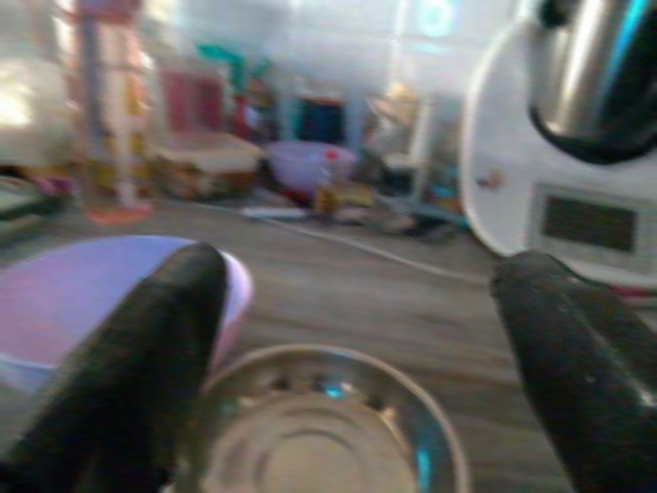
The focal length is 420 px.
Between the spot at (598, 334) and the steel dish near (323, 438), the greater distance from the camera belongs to the steel dish near (323, 438).
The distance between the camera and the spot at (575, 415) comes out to 0.069 metres.
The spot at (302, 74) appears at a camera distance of 0.747 metres.
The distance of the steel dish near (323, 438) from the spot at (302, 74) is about 0.668 metres.
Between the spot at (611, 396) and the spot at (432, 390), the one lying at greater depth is the spot at (432, 390).
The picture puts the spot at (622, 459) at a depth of 0.060 metres.
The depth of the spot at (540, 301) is 0.079 metres.
